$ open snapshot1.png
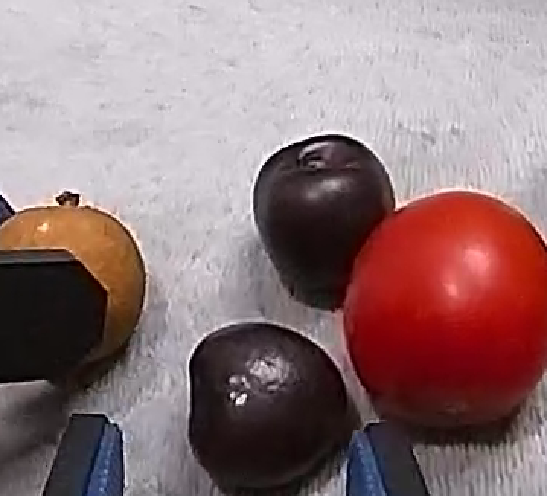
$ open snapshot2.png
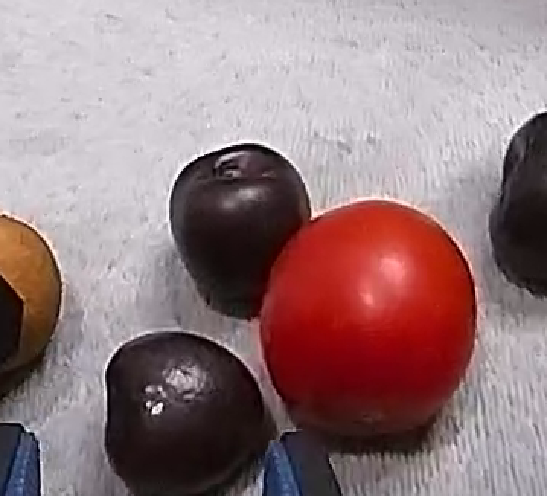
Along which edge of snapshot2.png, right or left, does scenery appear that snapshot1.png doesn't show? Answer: right
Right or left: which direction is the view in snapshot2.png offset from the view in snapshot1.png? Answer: right
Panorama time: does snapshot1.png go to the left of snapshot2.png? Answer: yes
